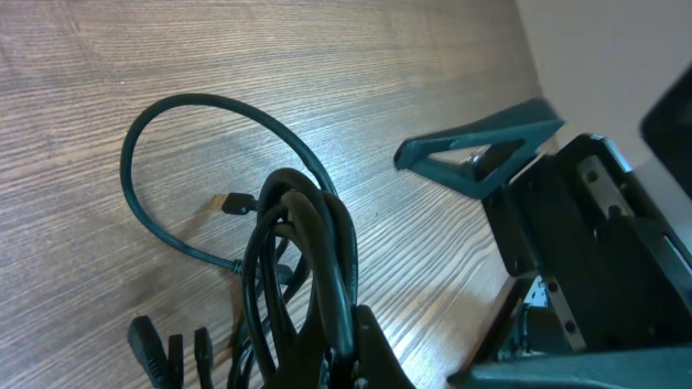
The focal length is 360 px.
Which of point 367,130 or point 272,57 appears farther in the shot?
point 367,130

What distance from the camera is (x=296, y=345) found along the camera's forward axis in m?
0.069

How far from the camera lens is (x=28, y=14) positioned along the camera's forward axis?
197 mm

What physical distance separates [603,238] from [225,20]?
292 millimetres

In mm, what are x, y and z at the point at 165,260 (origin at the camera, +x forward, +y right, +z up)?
(224, -114, -42)

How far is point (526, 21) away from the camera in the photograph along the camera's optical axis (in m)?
0.840

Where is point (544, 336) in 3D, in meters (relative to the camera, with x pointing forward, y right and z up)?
(0.479, 0.269, -0.192)

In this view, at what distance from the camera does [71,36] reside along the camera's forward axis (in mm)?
209

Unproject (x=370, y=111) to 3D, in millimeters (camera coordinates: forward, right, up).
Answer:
(392, 27, 90)

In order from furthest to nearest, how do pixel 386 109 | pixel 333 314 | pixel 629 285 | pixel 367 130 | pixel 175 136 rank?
pixel 386 109 > pixel 367 130 > pixel 175 136 > pixel 629 285 > pixel 333 314

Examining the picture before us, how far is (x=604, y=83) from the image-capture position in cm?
78.6

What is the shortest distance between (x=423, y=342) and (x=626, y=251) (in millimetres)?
288

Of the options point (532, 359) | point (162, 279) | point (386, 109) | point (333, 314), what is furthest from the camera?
point (386, 109)

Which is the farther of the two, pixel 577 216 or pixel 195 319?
pixel 195 319

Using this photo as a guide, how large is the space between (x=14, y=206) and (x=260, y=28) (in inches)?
8.59

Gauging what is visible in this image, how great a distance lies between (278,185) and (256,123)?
0.181m

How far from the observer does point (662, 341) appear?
126 millimetres

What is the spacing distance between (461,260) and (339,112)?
0.259m

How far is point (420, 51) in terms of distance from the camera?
0.488 m

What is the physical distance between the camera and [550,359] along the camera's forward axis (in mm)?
112

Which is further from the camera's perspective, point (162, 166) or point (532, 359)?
point (162, 166)

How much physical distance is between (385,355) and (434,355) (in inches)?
14.94

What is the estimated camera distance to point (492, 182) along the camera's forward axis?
0.198 meters
